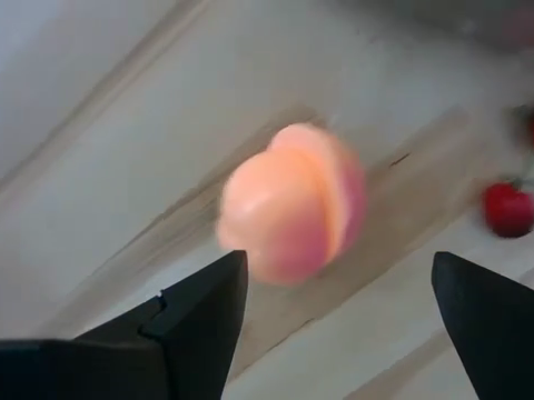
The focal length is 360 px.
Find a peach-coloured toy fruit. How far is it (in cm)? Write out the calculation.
Pixel: (292, 210)
Edges: (252, 158), (336, 255)
Apparent span = sqrt((336 - 252)^2 + (255 - 158)^2) = 128 px
Actual span: about 4.6 cm
Depth = focal length * actual span / apparent span = 360 * 4.6 / 128 = 12.9 cm
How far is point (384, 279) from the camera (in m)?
0.171
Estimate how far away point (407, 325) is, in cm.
17.8
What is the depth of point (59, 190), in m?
0.159
